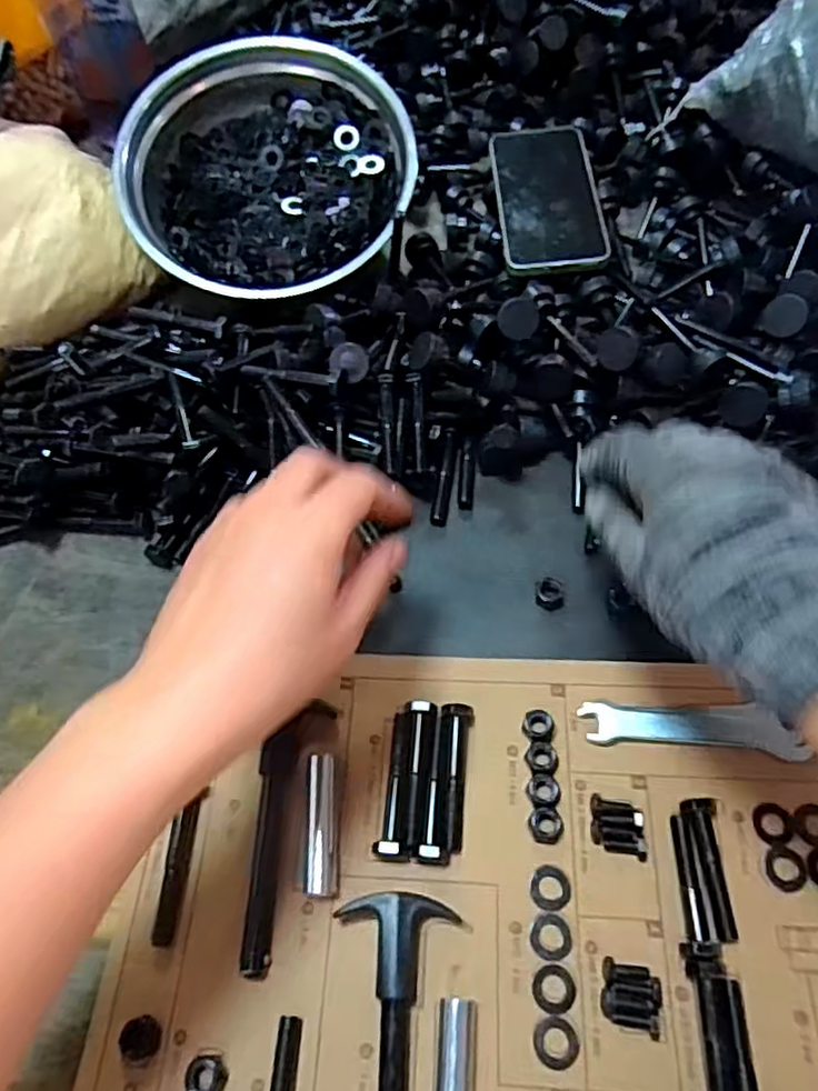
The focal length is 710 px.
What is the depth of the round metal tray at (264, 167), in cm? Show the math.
Opposite edges: (111, 167), (417, 167)
Real span across the line of sight ≈ 23.2 cm
Span in pixels = 417 − 111 = 306 px
Distance from the camera = focal length × real span / span in pixels = 710 × 23.2 / 306 = 53.8 cm
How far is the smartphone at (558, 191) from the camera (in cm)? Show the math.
Opposite edges: (540, 129), (560, 271)
Real span across the line of sight ≈ 11.3 cm
Span in pixels = √((560 − 540)² + (271 − 129)²) = 143 px
Distance from the camera = focal length × real span / span in pixels = 710 × 11.3 / 143 = 56.1 cm
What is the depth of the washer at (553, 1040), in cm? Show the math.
Opposite edges: (554, 1016), (555, 1071)
Real span across the line of sight ≈ 2.4 cm
Span in pixels = √((555 − 554)² + (1071 − 1016)²) = 55 px
Distance from the camera = focal length × real span / span in pixels = 710 × 2.4 / 55 = 31.0 cm
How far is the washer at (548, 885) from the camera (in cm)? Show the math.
Opposite edges: (549, 865), (549, 912)
Real span across the line of sight ≈ 2.3 cm
Span in pixels = 912 − 865 = 47 px
Distance from the camera = focal length × real span / span in pixels = 710 × 2.3 / 47 = 34.7 cm
